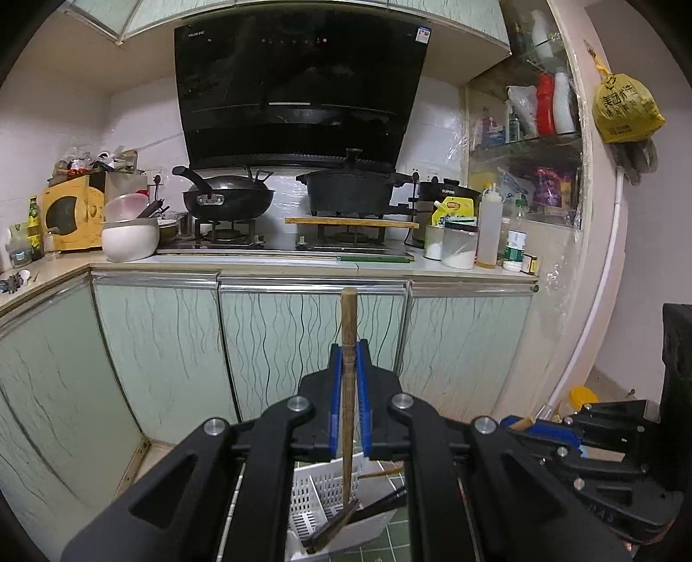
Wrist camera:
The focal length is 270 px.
(1) Which is closer to where the photo was taken from, the point at (414, 383) or the point at (219, 304)?
A) the point at (414, 383)
B) the point at (219, 304)
Solution: B) the point at (219, 304)
(2) If I drew a straight line from the point at (348, 369) to the point at (350, 244), how long would it be?
A) 39 cm
B) 73 cm
Solution: B) 73 cm
(3) Estimate the distance between the camera and the point at (350, 244).
A) 169 cm
B) 83 cm
C) 40 cm
D) 20 cm
Solution: B) 83 cm
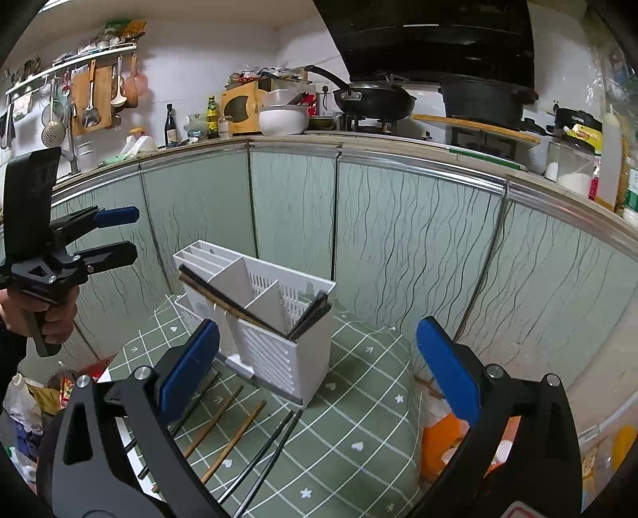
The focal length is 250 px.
(4) Which is closer to where the photo was taken from, the point at (210, 359) or the point at (507, 363)?
A) the point at (507, 363)
B) the point at (210, 359)
Solution: B) the point at (210, 359)
(5) If I drew a straight line from the point at (507, 363) to the point at (221, 391), how long would it be?
A) 67 cm
B) 25 cm
C) 15 cm
D) 41 cm
Solution: A) 67 cm
(6) Estimate the distance between the camera and the point at (221, 391).
A) 53 cm
B) 32 cm
Solution: B) 32 cm
